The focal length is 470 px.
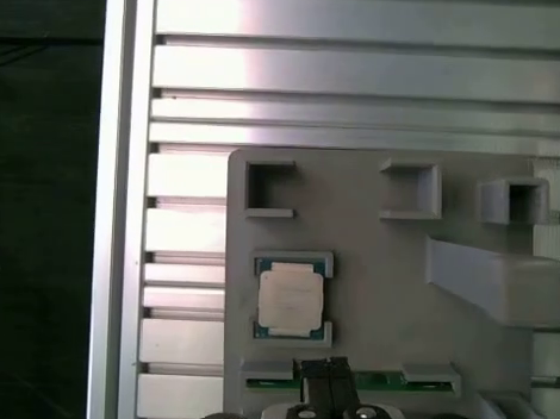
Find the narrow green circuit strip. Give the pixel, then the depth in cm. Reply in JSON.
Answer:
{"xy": [402, 381], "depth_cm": 31.6}

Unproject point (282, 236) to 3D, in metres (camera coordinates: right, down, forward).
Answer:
(0.002, 0.019, 0.335)

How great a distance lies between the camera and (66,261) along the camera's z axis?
1.213 meters

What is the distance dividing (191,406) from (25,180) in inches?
42.39

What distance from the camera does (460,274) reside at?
26.7 cm

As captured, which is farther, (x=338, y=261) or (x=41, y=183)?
(x=41, y=183)

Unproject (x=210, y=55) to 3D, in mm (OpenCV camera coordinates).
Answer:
(-51, -113, 344)

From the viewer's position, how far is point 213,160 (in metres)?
0.345

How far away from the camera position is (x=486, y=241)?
1.082ft

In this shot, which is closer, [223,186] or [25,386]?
[223,186]

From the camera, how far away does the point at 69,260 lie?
3.977 feet

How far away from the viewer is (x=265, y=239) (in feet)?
1.100

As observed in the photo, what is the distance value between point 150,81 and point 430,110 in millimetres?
205

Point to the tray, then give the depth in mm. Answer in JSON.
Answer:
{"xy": [396, 298], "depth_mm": 332}

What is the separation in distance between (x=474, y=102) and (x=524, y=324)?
196 mm

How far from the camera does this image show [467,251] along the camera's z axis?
0.839 ft

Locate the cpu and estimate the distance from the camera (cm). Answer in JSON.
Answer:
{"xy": [290, 300], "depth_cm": 32.0}

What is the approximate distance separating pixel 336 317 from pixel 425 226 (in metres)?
0.090

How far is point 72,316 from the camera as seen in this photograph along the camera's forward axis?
3.964 ft
